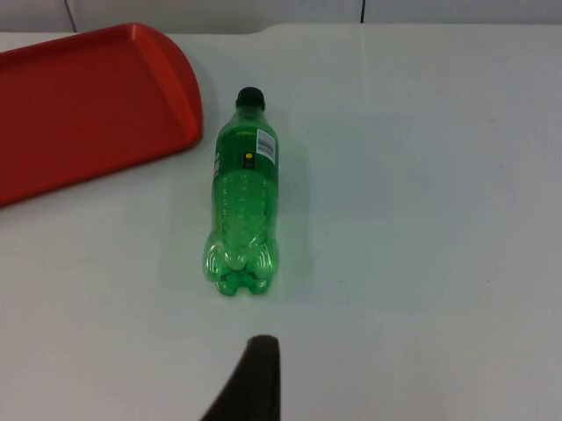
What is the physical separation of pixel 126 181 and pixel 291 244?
0.185 metres

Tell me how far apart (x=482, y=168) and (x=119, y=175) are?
37.1cm

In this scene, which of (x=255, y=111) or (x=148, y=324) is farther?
(x=255, y=111)

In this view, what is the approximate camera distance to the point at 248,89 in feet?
1.867

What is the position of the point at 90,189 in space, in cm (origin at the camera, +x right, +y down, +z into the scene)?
(-19.0, -3.6, 53.9)

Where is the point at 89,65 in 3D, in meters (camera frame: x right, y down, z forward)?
(-0.236, -0.199, 0.668)

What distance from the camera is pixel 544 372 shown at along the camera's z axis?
0.411 m

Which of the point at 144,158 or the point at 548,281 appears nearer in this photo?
the point at 548,281

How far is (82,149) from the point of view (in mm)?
570

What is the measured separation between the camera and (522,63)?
66.4 centimetres

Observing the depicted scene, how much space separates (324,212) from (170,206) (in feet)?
0.492

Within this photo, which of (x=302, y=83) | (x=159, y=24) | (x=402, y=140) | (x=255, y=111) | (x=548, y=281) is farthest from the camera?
(x=159, y=24)

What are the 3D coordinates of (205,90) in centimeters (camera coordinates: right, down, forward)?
(-8.9, -16.1, 64.0)

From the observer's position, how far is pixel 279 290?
46.0 centimetres

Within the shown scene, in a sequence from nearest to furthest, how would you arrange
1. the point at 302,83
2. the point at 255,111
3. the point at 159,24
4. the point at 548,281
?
the point at 548,281 → the point at 255,111 → the point at 302,83 → the point at 159,24

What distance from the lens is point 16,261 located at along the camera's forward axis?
48.4 centimetres

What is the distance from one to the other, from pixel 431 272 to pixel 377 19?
1.352ft

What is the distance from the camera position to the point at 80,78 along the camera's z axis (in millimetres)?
651

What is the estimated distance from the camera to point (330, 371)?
0.413 meters

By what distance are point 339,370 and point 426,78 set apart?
0.395m

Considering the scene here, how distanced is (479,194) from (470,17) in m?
0.329

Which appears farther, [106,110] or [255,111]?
[106,110]

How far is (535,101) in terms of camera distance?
61.8cm
